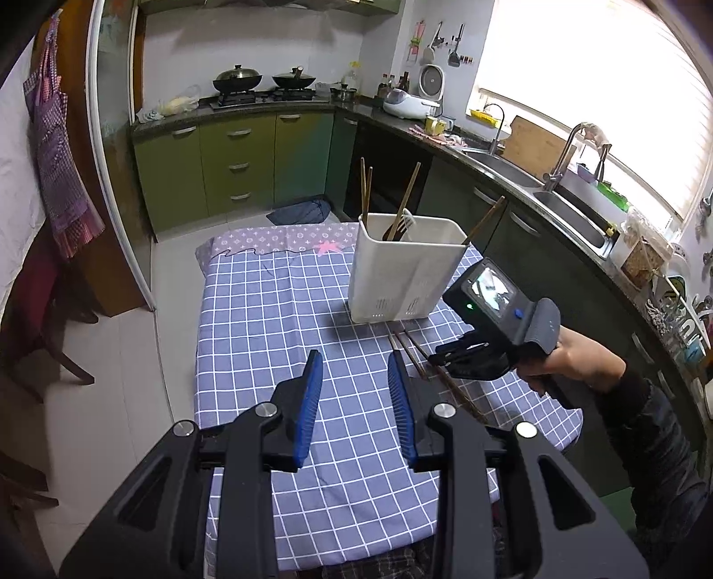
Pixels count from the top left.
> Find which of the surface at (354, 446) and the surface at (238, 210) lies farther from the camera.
surface at (238, 210)
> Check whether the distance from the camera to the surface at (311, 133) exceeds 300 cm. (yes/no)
No.
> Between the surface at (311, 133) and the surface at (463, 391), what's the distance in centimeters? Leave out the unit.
173.5
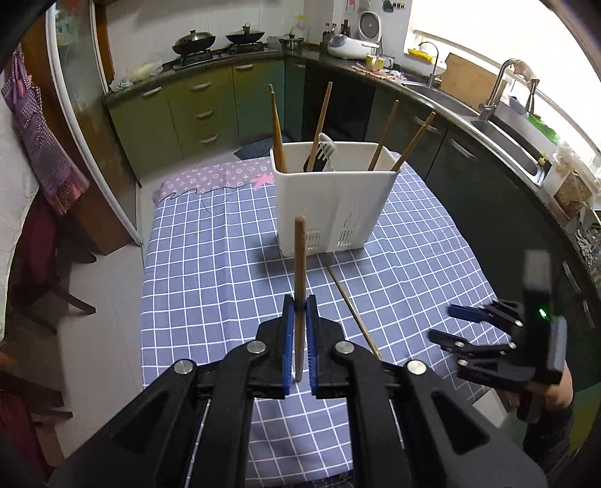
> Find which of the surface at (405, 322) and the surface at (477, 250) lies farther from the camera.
surface at (477, 250)
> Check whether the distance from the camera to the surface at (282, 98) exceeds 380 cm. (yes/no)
No.
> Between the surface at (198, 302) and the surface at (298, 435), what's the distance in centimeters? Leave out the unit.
22.2
